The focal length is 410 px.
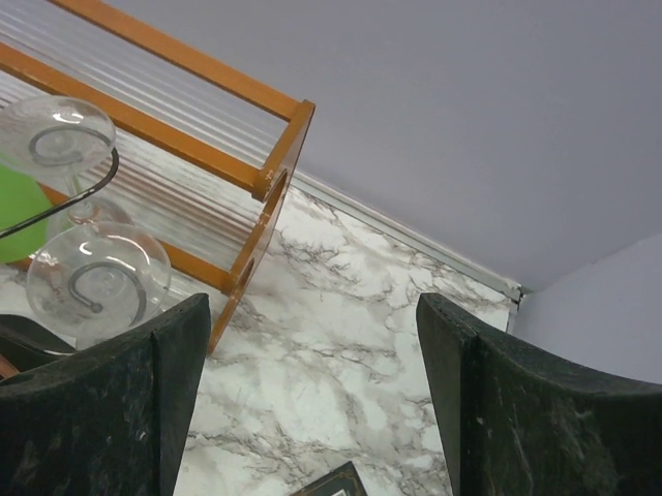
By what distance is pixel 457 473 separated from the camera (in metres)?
0.11

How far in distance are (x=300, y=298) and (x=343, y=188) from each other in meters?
0.21

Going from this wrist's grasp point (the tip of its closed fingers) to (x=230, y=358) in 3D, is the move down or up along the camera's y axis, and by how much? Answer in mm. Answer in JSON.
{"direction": "down", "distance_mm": 126}

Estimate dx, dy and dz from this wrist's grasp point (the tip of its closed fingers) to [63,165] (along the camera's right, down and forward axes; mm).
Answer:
(-159, -70, 99)

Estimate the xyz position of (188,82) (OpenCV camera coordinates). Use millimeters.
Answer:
(-128, -150, 360)

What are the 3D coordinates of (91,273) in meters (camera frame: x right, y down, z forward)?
(-0.132, 0.013, 0.221)

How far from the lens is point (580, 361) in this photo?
563mm

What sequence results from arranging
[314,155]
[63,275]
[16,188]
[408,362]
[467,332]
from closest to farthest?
[467,332], [63,275], [16,188], [408,362], [314,155]

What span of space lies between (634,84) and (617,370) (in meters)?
0.34

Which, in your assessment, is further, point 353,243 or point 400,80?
point 353,243

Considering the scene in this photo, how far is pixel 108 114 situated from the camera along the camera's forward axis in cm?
31.1

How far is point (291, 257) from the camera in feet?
2.06

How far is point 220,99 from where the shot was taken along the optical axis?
0.36 m

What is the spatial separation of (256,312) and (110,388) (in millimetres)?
505

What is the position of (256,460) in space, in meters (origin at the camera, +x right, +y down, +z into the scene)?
(-0.095, 0.260, 0.499)

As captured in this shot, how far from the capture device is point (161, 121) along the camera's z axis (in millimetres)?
325

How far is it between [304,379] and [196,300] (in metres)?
0.45

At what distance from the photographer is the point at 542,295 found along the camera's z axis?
0.71 metres

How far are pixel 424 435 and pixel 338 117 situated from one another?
1.533 feet

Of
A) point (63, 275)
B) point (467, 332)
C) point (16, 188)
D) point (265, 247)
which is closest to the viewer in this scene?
point (467, 332)

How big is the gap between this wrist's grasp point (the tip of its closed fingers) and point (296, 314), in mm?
451

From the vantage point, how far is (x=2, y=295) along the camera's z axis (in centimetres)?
49.6

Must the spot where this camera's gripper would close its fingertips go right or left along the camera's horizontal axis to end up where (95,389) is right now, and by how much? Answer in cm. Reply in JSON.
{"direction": "left", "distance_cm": 3.7}

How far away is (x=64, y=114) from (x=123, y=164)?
14.85 inches

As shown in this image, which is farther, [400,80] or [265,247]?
[265,247]

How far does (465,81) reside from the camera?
468 mm
